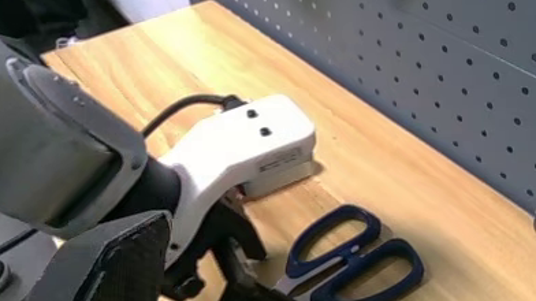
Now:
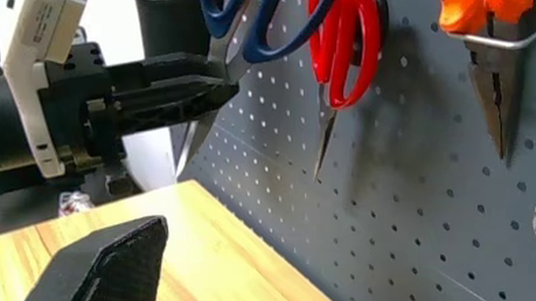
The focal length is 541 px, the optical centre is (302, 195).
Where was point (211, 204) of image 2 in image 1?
[233, 23]
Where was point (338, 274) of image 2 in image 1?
[380, 79]
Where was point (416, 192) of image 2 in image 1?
out of view
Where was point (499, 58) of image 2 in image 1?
out of view
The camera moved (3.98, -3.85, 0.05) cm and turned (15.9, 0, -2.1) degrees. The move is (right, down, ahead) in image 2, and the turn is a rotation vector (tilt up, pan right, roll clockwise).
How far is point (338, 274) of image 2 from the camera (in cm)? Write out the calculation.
Match in image 1: (380, 79)
Lens distortion: small
Corrected for the turn = (380, 79) rotated by (-15.9, 0, 2.1) degrees = (380, 234)
Disparity in x = 380 - 338 = 42 px
Pixels from centre = 380 - 302 = 78 px
Depth = (focal length * move right - pixels from centre * move ahead) / disparity = (541 * 3.98 - 78 * 0.05) / 42 = (2153.18 - 3.9) / 42 = 2149.28 / 42 = 51.2 cm
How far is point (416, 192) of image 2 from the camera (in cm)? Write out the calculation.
Match in image 1: out of view, so can't triangulate
Depth: about 38.1 cm
